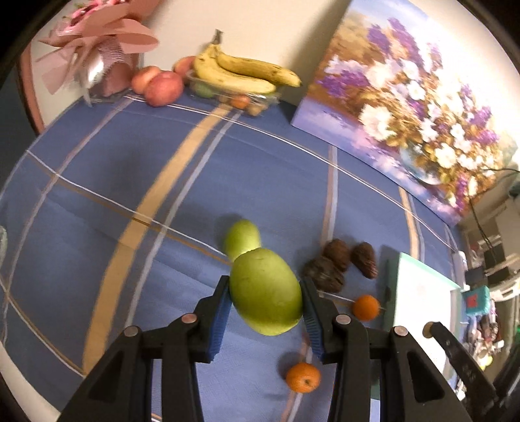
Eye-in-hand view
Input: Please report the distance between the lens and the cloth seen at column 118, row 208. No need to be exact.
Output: About 8 in.
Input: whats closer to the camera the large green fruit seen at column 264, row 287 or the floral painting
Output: The large green fruit.
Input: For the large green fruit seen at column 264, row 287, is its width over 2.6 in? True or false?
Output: False.
